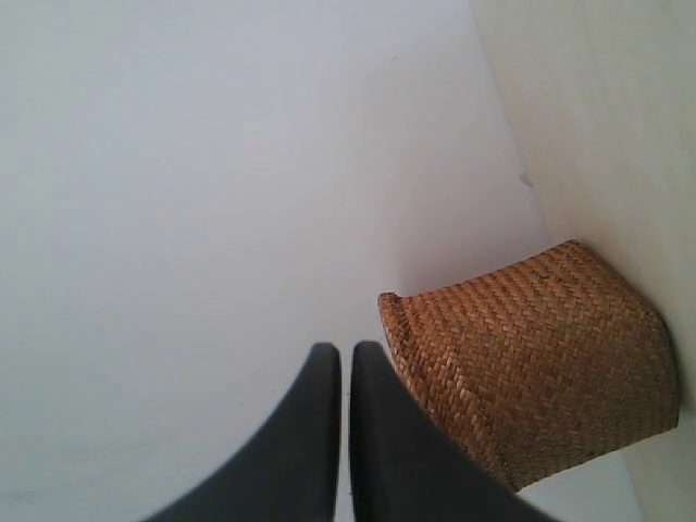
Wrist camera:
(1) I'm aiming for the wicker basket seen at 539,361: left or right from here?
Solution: Right, as far as I can tell.
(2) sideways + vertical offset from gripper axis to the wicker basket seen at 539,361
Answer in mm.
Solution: It's 183 mm right and 207 mm down.
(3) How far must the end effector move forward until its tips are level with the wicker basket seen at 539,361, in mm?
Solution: Around 320 mm to go.
